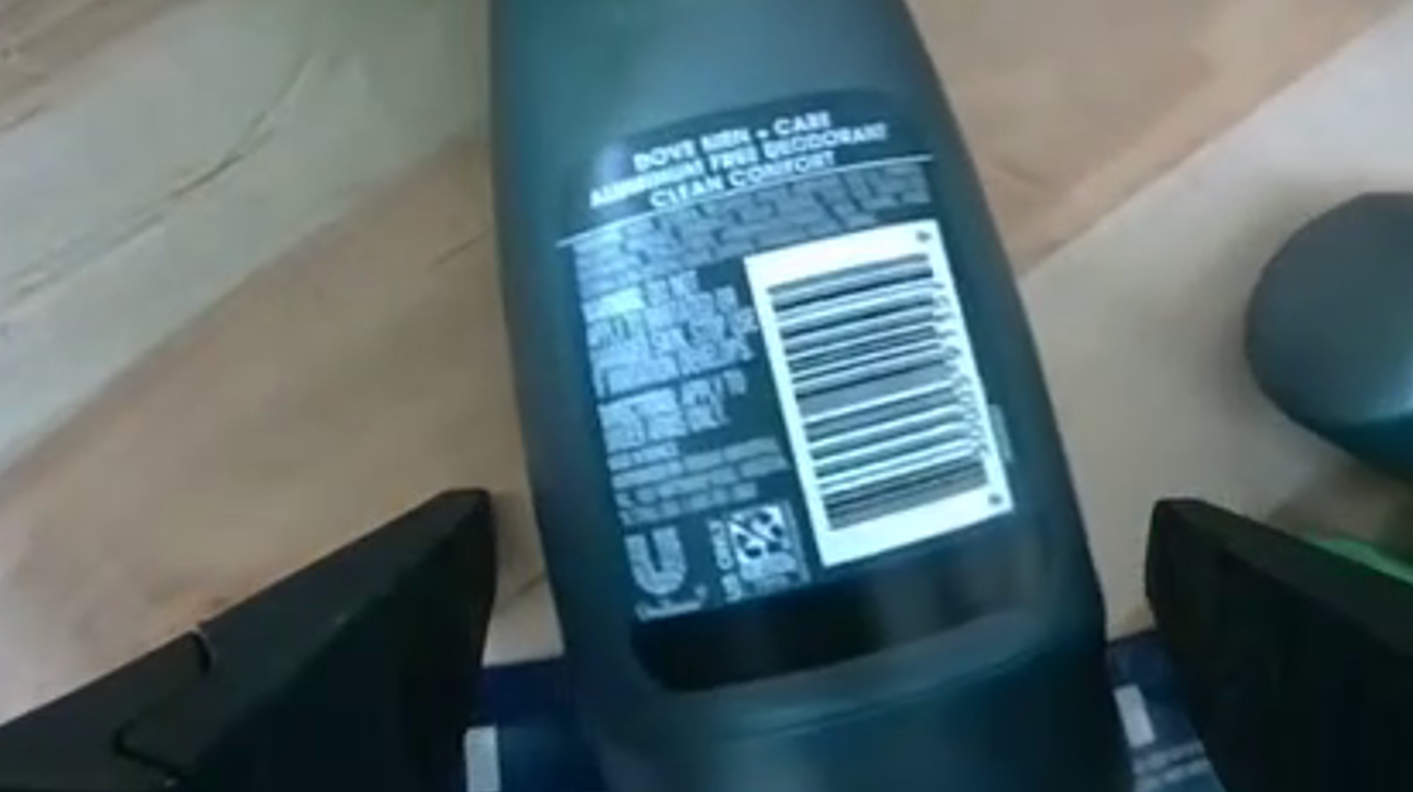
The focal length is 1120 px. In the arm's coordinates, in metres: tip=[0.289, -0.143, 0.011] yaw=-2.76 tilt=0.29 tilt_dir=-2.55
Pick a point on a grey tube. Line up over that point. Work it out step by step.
Grey tube: at (797, 372)
Going straight down, the gripper lands at: (825, 539)
Offset right in the image ≈ -0.012 m
Offset up in the image ≈ 0.026 m
Image right, in the arm's axes = (cos(yaw), sin(yaw)) = (cos(-2.76), sin(-2.76)) = (-0.928, -0.372)
Image up, in the arm's axes = (-sin(yaw), cos(yaw)) = (0.372, -0.928)
Move = offset right × image right + offset up × image up = -0.012 × (-0.928, -0.372) + 0.026 × (0.372, -0.928) = (0.021, -0.020) m
Goal = tip + move = (0.289, -0.143) + (0.021, -0.020) = (0.310, -0.163) m
Distance to move = √(0.021² + (-0.020)²) = 0.029 m
Lined up before moving (within 0.02 m)? 0.029 ≥ 0.02, so no
